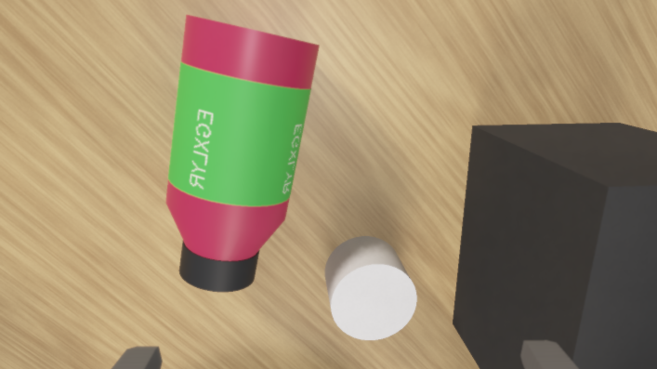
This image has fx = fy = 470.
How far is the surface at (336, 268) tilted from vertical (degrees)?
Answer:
0 deg
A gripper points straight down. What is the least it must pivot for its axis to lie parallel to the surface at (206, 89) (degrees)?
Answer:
62 deg
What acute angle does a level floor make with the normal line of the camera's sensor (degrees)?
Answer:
72 deg
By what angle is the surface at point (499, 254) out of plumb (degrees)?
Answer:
0 deg
